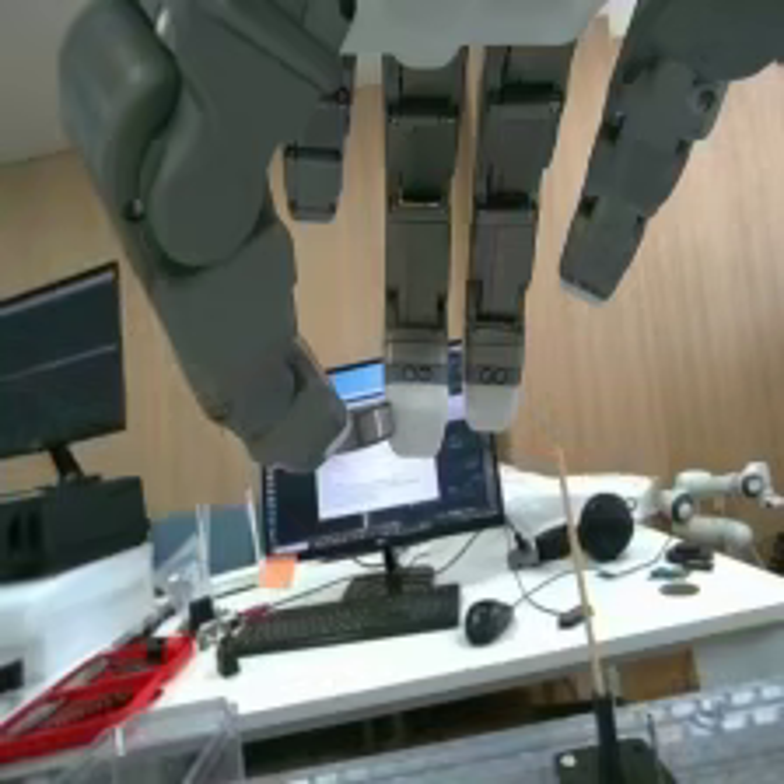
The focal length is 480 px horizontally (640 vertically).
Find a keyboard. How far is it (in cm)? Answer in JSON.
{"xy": [435, 607], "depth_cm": 85.7}
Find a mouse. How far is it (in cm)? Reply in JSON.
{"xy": [484, 621], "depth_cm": 73.2}
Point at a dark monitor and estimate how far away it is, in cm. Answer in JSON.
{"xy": [61, 344], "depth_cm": 116.8}
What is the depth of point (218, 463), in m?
2.672
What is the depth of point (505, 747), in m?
0.375
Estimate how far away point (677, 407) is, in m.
2.654
